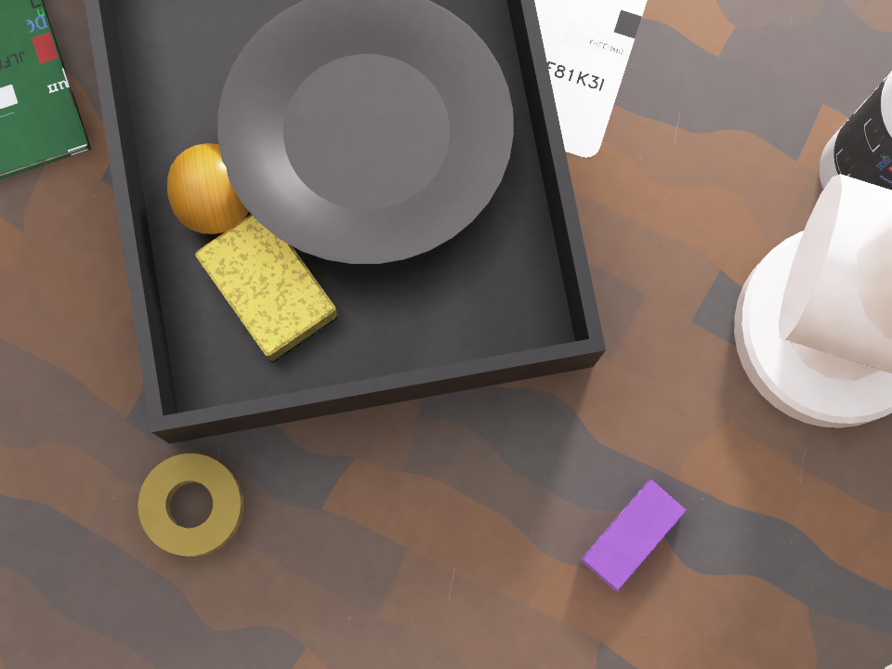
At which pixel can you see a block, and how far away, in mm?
[633,535], 1040 mm

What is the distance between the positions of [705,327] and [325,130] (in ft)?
0.984

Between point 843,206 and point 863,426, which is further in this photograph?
point 863,426

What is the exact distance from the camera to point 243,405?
996 millimetres

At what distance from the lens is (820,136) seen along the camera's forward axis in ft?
3.648

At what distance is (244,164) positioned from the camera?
1.040m

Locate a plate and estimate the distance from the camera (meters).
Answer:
(365, 127), 1.060 meters

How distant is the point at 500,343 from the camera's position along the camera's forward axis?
1079mm

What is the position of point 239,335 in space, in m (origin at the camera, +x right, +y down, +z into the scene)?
(-0.145, 0.001, 1.077)

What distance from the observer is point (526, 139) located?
1104 mm

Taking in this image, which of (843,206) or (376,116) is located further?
(376,116)

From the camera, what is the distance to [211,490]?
1.043 metres

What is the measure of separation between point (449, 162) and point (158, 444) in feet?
0.920

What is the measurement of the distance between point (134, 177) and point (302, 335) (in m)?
0.159

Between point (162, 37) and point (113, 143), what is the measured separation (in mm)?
125

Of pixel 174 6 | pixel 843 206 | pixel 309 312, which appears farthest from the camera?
pixel 174 6

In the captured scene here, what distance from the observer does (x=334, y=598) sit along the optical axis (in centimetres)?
105.1

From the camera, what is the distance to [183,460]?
3.432ft

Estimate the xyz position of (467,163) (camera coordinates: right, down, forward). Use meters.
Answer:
(0.015, -0.116, 1.048)
